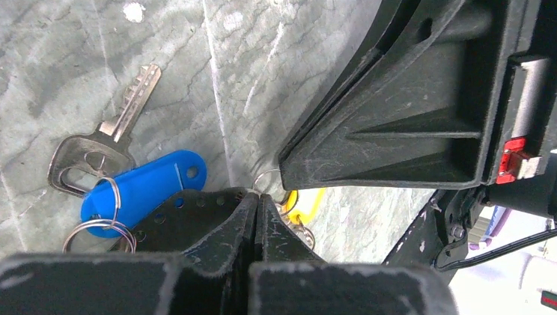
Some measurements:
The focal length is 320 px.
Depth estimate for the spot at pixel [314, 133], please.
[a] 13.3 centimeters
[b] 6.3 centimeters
[a] 13.3 centimeters
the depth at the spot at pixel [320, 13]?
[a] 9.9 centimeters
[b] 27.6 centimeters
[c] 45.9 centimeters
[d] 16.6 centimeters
[d] 16.6 centimeters
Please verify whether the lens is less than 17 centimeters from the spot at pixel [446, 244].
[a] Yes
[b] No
[b] No
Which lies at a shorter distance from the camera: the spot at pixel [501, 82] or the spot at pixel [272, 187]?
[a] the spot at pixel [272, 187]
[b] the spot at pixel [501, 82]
[b] the spot at pixel [501, 82]
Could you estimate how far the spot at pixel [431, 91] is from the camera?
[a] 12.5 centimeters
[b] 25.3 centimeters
[a] 12.5 centimeters
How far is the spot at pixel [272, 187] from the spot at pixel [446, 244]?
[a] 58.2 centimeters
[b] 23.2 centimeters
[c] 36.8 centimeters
[b] 23.2 centimeters
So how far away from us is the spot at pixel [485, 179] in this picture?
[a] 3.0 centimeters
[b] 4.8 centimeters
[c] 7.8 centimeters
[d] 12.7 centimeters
[d] 12.7 centimeters
